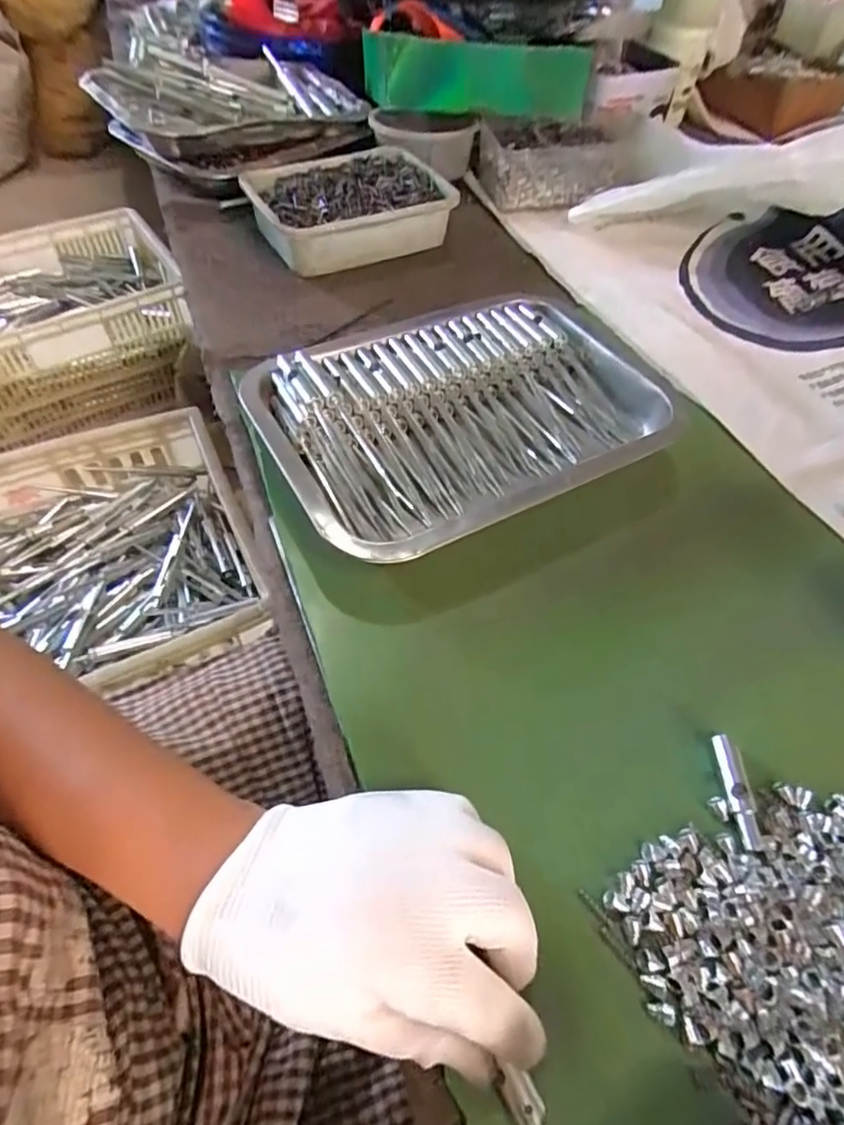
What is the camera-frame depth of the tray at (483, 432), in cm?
38.7
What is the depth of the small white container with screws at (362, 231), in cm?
53.9
